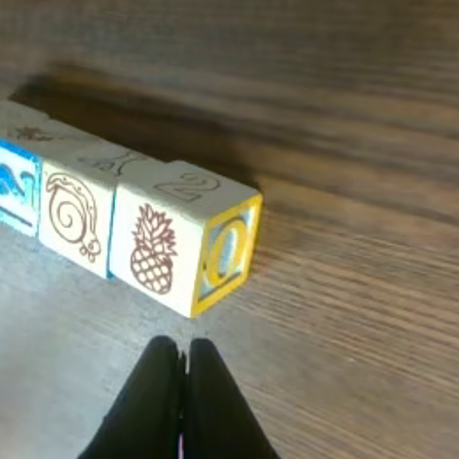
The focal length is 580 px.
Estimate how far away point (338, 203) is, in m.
0.15
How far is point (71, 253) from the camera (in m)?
0.18
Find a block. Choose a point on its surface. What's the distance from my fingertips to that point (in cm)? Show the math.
Where the fingertips would meet: pixel (177, 365), depth ≈ 9.5 cm
Block: pixel (186, 210), depth ≈ 14.8 cm
Forward = object depth - fingertip depth = 14.8 - 9.5 = 5.3 cm
Right of the fingertips ≈ 0.2 cm
Down from the fingertips ≈ -2.0 cm
Straight-line distance = sqrt(forward^2 + right^2 + down^2) = sqrt(5.3^2 + 0.2^2 + (-2.0)^2) = 5.7 cm
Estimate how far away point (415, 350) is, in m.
0.15
